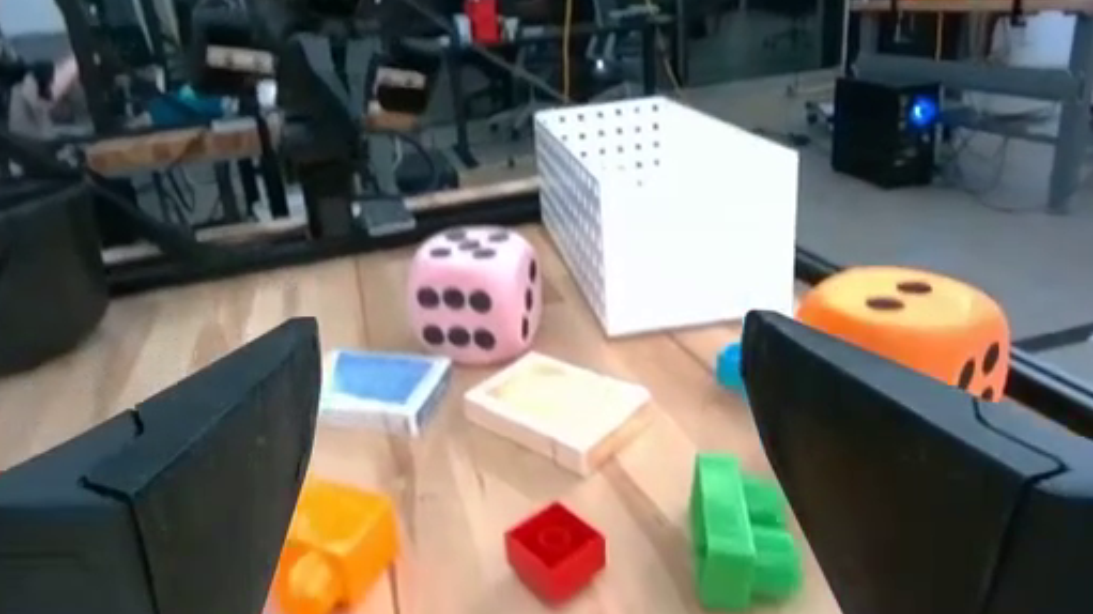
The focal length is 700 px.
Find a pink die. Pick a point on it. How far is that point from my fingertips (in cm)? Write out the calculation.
Where the fingertips would meet: pixel (548, 355), depth: about 10.9 cm
Pink die: pixel (473, 270), depth: about 46.9 cm
Ahead = object depth - fingertip depth = 46.9 - 10.9 = 36.0 cm
Right of the fingertips: about -1.5 cm
Down from the fingertips: about 0.5 cm
Straight-line distance = sqrt(ahead^2 + right^2 + down^2) = sqrt(36.0^2 + (-1.5)^2 + 0.5^2) = 36.0 cm
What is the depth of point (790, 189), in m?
0.479
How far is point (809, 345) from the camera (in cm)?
9.1
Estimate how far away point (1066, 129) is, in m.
2.594
